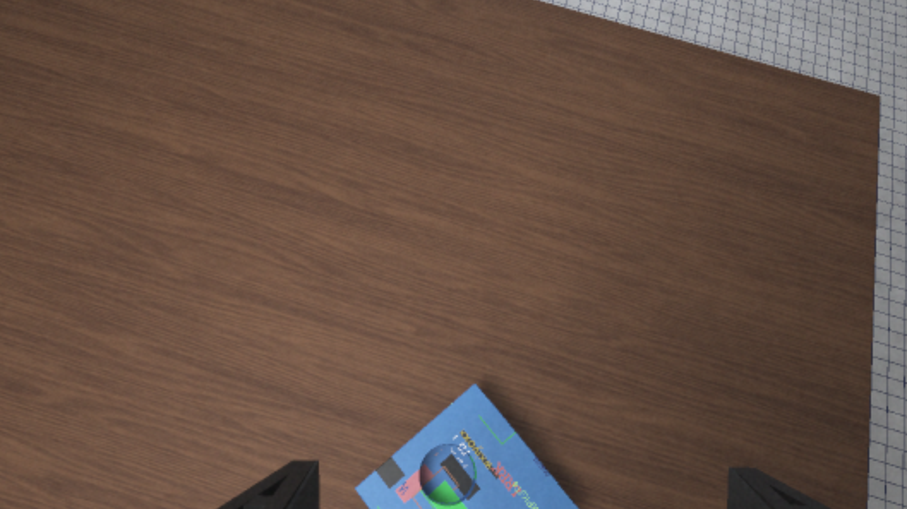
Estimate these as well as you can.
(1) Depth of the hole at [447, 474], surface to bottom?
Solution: 2.0 cm
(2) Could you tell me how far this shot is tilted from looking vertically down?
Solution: 19 deg
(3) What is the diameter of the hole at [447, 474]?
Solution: 3.3 cm
